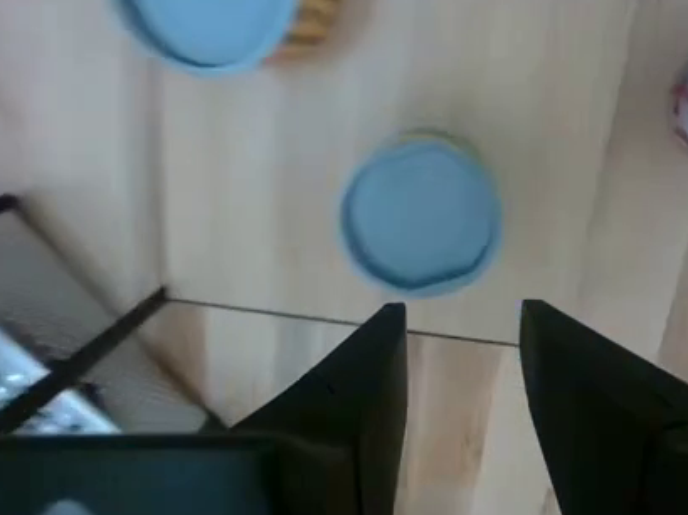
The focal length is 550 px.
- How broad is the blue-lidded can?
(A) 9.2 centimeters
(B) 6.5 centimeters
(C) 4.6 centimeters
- (B)
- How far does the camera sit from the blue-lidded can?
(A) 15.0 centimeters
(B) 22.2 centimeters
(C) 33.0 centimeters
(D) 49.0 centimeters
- (B)
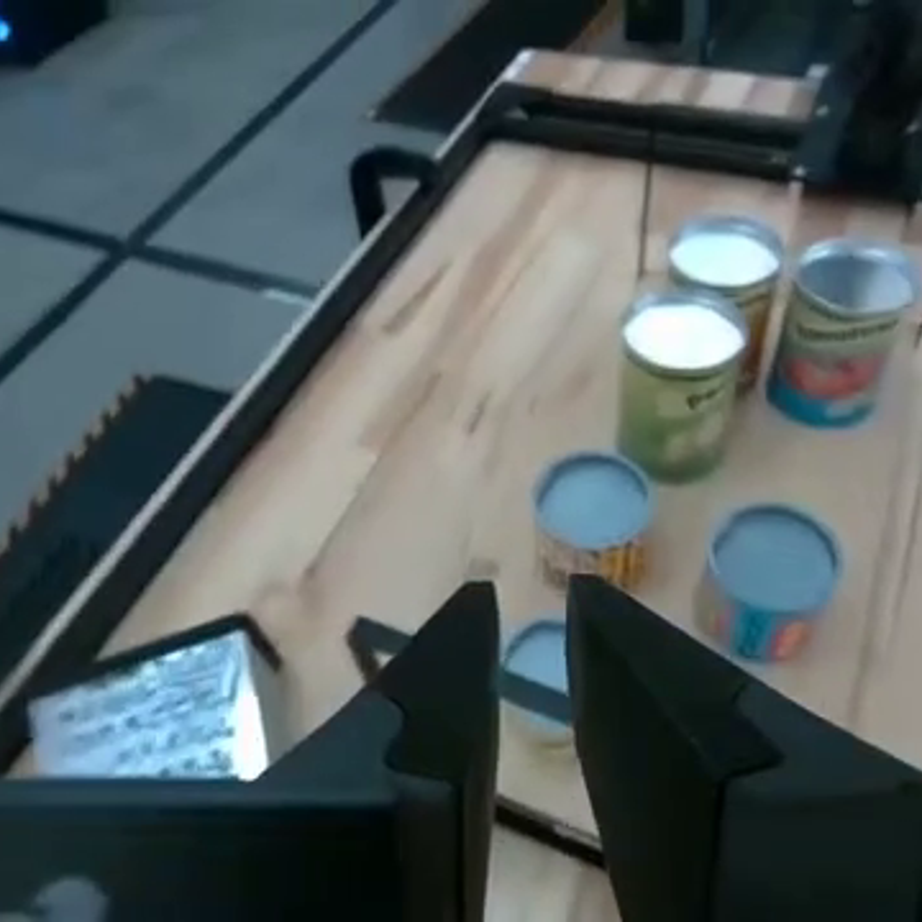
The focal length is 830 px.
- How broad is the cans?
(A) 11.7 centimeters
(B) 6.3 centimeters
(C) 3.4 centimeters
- (B)
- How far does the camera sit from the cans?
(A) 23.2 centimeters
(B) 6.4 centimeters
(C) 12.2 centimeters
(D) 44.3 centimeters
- (D)
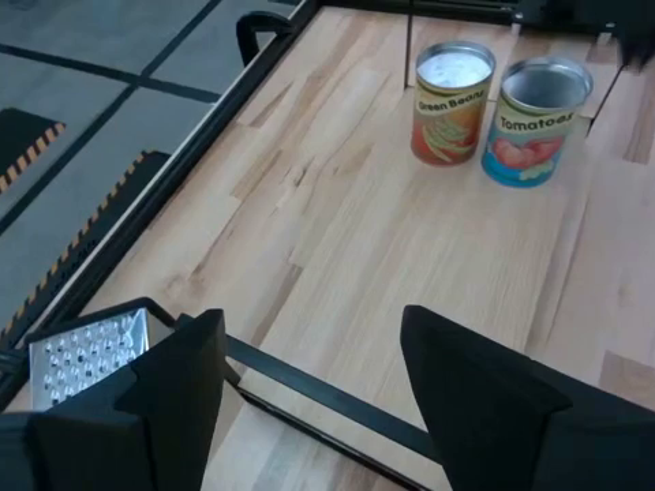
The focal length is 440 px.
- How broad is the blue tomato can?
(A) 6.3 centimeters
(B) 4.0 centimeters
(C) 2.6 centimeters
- (A)
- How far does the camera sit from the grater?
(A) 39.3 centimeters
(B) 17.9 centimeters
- (A)
